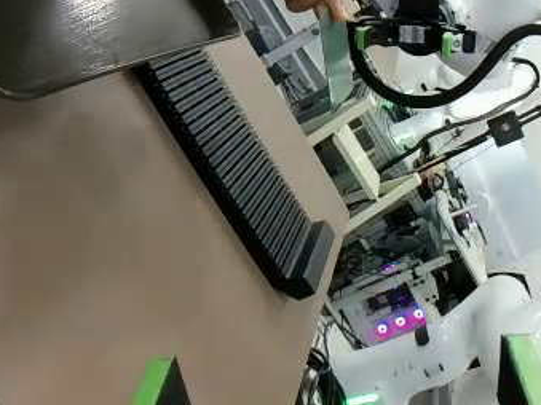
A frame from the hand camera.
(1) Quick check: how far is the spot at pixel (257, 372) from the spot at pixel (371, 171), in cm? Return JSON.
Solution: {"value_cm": 172.1}
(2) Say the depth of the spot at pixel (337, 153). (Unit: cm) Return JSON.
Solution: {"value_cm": 241.3}
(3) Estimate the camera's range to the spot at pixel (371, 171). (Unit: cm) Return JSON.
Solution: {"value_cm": 227.8}
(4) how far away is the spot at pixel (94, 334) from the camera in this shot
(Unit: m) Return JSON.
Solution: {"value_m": 0.458}
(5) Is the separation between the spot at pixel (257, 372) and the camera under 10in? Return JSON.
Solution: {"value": false}
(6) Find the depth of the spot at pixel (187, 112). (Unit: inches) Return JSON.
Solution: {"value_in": 28.2}
